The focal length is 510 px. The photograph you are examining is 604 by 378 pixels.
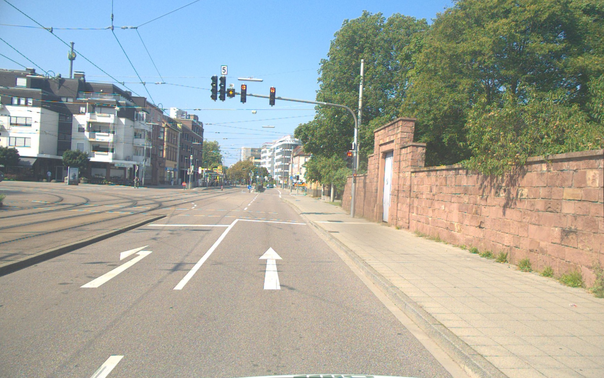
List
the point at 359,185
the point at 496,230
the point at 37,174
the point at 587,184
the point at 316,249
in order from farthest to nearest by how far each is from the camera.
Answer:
the point at 37,174
the point at 359,185
the point at 316,249
the point at 496,230
the point at 587,184

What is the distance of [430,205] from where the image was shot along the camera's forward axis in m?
15.1

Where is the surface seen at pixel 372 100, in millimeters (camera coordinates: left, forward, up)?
(-5052, 39260, 6264)

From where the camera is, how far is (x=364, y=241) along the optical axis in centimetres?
1300

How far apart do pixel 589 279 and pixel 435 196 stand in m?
7.21

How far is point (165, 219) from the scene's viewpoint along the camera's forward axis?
1946 centimetres

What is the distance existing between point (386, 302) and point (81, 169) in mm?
80648

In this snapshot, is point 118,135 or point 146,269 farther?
point 118,135

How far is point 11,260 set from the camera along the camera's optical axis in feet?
29.3

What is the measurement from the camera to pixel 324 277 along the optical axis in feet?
28.0

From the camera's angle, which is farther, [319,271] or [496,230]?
[496,230]

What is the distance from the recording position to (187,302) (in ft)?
21.5

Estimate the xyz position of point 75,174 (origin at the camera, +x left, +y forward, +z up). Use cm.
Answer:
(3139, 6907, 142)

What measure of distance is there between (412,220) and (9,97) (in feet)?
240

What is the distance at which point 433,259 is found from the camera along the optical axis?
999cm

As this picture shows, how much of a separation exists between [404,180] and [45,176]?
69.5 meters

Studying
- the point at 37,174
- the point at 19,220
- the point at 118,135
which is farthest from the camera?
the point at 118,135

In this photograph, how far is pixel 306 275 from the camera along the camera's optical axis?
8698 millimetres

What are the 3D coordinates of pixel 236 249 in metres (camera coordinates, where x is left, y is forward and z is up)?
(1.65, 11.78, -1.40)

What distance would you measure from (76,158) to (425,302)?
249 ft

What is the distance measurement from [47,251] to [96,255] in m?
0.93

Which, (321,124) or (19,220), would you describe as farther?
(321,124)

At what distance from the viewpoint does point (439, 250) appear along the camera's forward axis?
1141 cm
